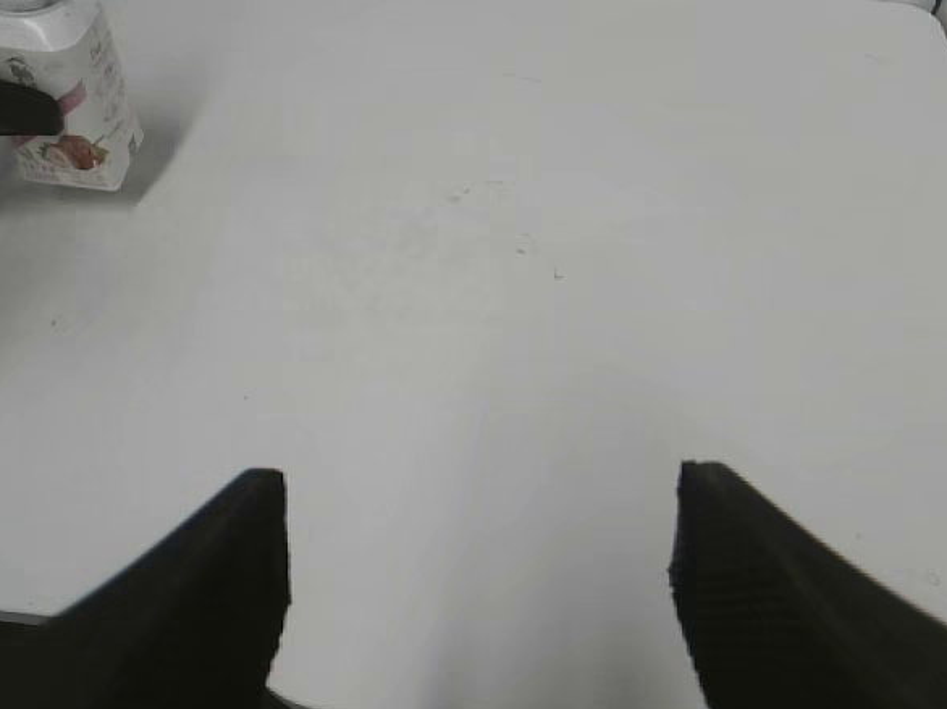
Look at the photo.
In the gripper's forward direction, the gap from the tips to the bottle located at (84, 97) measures 34.6 centimeters.
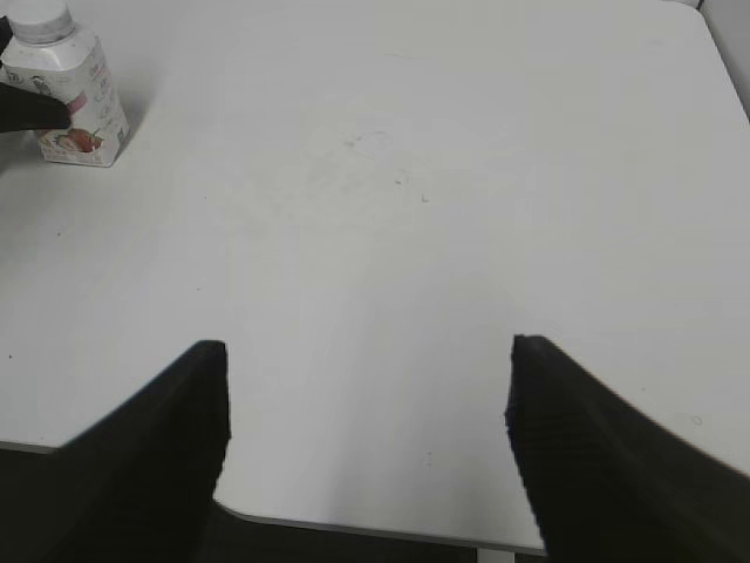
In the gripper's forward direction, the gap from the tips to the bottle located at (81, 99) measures 34.7 centimeters.
